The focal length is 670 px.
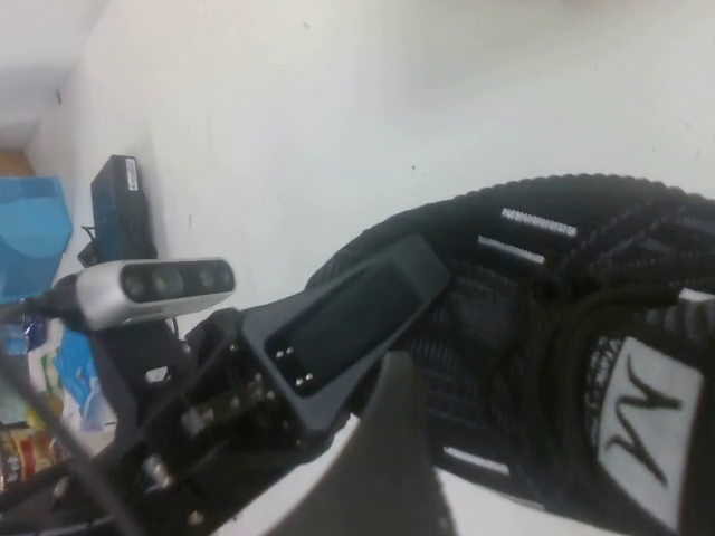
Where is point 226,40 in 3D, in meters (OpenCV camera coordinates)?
(-0.124, -0.240, 0.691)

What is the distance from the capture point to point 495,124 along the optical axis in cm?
43.2

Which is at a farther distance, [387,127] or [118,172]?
[118,172]

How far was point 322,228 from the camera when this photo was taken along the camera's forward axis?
0.577 m

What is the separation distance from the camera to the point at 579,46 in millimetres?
385

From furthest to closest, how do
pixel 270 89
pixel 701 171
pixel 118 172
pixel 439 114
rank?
pixel 118 172 > pixel 270 89 > pixel 439 114 > pixel 701 171

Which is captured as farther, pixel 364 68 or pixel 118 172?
pixel 118 172

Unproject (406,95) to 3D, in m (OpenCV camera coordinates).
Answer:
(0.043, -0.132, 0.494)

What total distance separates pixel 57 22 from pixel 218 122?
0.408m

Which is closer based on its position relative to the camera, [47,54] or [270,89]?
[270,89]

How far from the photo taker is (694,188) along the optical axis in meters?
0.338

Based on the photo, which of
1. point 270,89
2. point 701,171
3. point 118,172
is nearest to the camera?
point 701,171

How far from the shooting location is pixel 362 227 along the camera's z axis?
0.536 meters

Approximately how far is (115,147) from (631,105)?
2.458 feet

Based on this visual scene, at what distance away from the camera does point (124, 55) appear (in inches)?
35.29

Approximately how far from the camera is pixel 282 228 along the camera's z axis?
0.625m

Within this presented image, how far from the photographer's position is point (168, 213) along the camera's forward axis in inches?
32.16

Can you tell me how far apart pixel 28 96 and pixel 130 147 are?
1.162 feet

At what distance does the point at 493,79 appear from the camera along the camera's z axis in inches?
17.02

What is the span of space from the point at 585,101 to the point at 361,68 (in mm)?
204

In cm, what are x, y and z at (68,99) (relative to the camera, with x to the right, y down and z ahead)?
(-44.6, -28.1, 108.4)

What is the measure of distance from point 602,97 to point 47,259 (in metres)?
1.044

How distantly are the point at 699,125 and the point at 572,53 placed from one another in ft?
0.289
